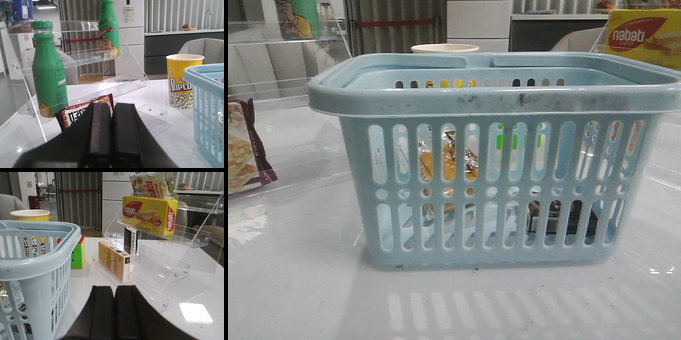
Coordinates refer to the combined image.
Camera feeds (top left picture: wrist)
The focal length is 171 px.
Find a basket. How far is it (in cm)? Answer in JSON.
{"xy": [206, 105], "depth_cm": 33.9}
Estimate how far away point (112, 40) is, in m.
0.54
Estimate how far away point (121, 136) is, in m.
0.08
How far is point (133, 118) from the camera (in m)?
0.09
